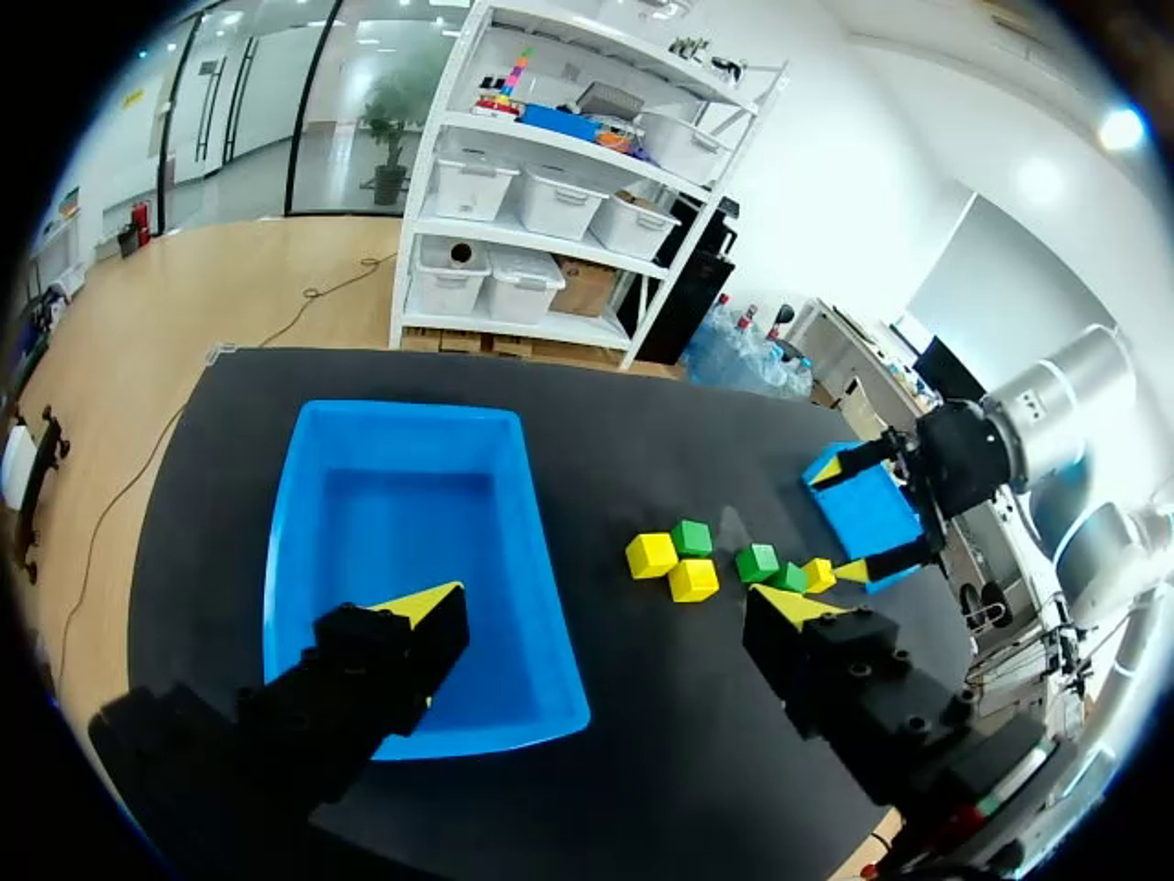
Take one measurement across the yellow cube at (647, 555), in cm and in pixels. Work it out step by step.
True size ~ 3.9 cm
Endpoints: (628, 558), (674, 552)
Size in pixels = sqrt((674 - 628)**2 + (558 - 552)**2) = 46 px
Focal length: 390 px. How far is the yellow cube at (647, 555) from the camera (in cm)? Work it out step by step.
Depth = focal length * true size / size in pixels = 390 * 3.9 / 46 = 33.1 cm
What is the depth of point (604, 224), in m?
1.355
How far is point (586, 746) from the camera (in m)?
0.211
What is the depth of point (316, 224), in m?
1.699
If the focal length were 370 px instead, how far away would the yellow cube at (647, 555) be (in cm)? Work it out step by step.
Depth = focal length * true size / size in pixels = 370 * 3.9 / 46 = 31.4 cm
